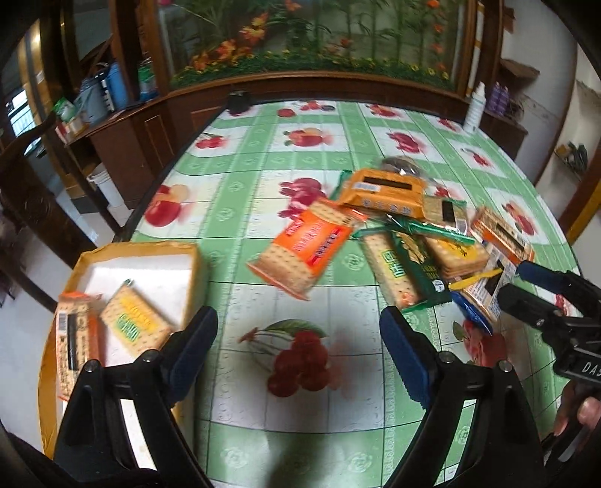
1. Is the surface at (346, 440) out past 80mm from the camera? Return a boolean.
true
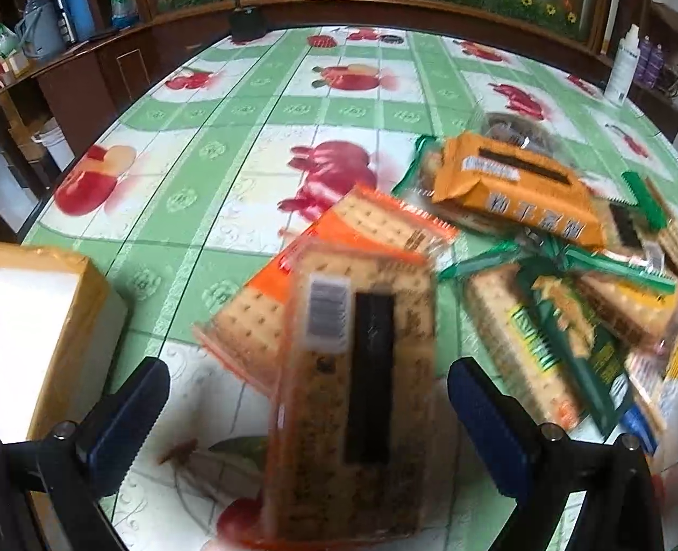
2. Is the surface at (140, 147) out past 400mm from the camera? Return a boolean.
false
